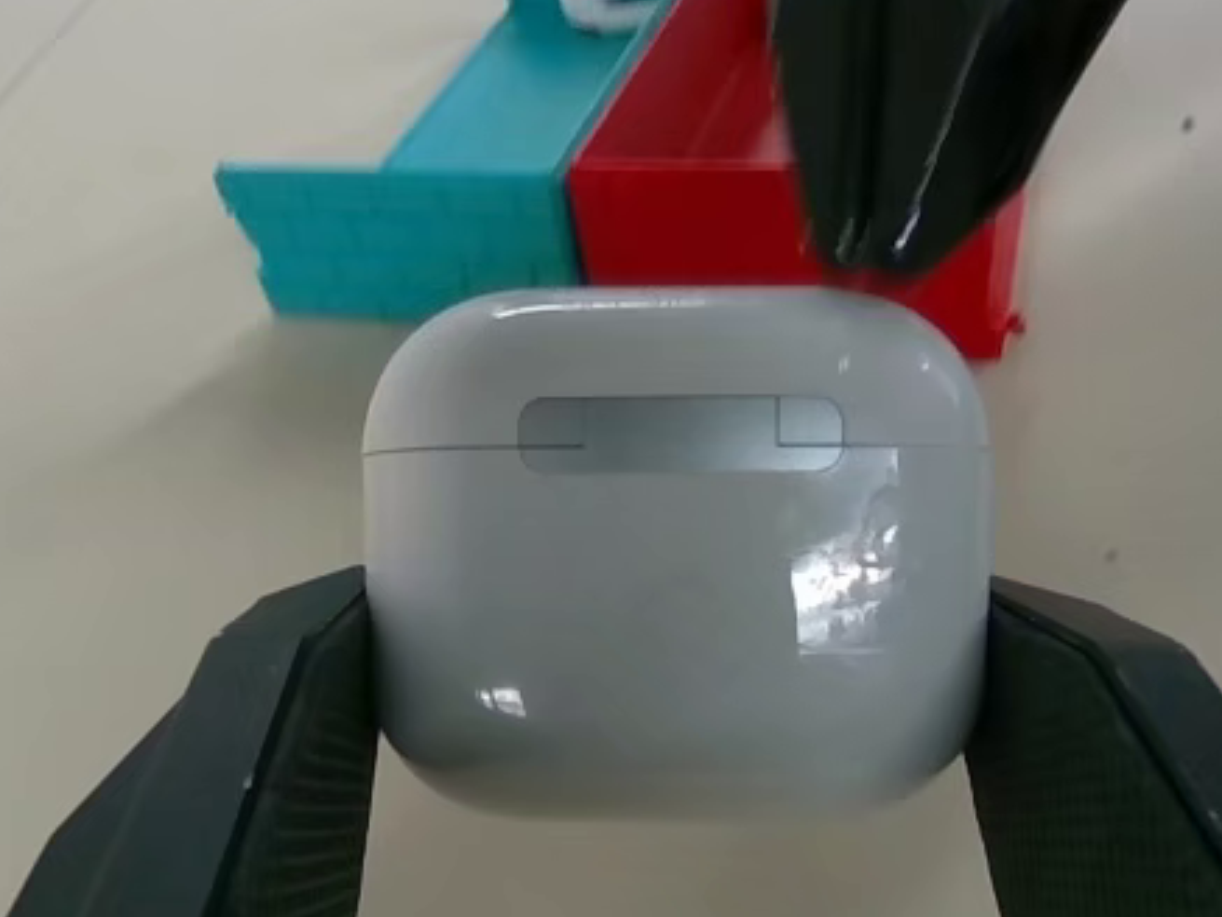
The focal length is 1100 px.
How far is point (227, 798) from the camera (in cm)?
6.4
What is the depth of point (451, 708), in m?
0.088
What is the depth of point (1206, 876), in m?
0.061
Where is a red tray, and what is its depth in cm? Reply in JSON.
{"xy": [700, 127], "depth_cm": 28.5}
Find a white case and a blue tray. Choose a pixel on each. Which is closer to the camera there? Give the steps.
White case: at (683, 518), depth: about 8.6 cm
Blue tray: at (429, 230), depth: about 24.8 cm
Compare the depths: 8.6 < 24.8
Answer: white case
